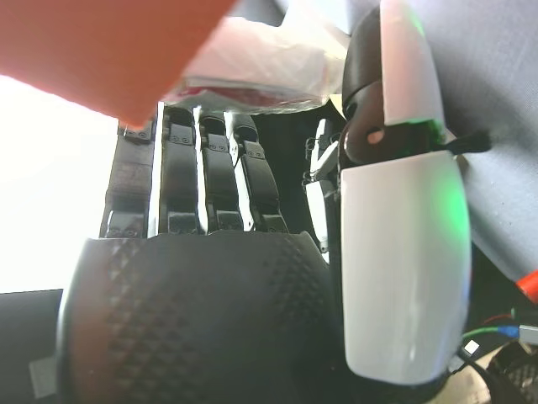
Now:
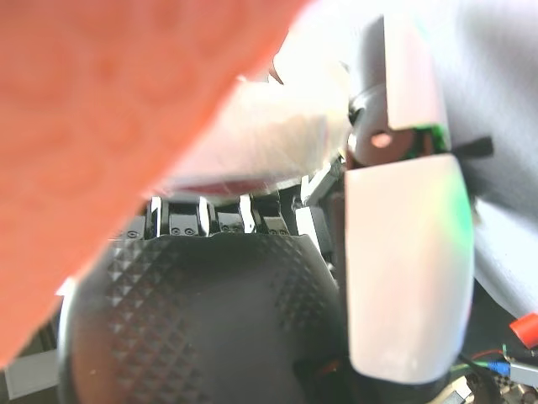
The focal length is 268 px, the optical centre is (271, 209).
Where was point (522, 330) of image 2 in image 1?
[530, 287]
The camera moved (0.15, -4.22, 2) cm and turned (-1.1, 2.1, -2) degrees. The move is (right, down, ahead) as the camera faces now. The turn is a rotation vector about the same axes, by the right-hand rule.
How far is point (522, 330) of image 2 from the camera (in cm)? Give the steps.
In image 1: (530, 287)
Lens distortion: too large to triangulate
Estimated depth ≈ 29.5 cm
